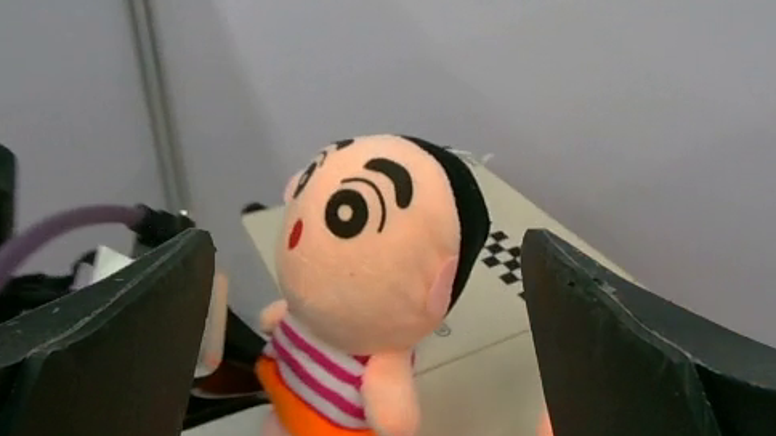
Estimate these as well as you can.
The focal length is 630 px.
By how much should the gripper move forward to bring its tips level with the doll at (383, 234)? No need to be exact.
0.06 m.
